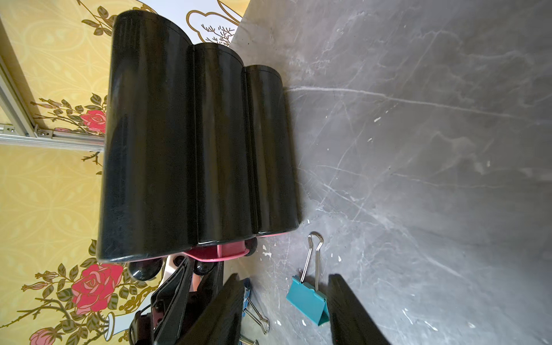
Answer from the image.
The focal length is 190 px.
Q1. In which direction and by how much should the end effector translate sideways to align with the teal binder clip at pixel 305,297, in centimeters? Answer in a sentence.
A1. Taken left-right from the claw, the teal binder clip at pixel 305,297 is located 2.6 cm right.

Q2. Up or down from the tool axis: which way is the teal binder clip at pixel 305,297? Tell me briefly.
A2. You'd move down.

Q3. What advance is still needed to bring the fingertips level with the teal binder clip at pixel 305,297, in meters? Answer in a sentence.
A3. In the gripper's forward direction, the gap from the tips to the teal binder clip at pixel 305,297 measures 0.074 m.

